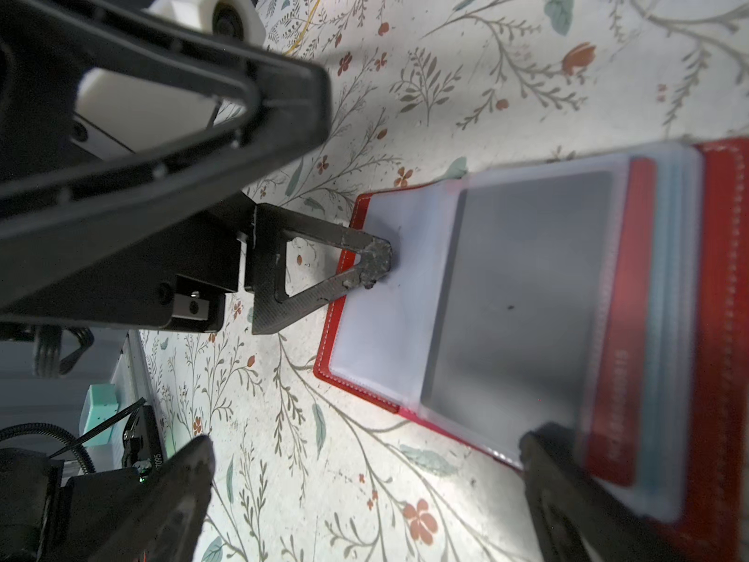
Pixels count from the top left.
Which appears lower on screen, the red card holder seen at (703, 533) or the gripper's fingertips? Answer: the red card holder seen at (703, 533)
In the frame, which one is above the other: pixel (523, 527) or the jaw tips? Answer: the jaw tips
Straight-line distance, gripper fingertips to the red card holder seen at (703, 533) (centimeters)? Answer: roughly 8.3 cm
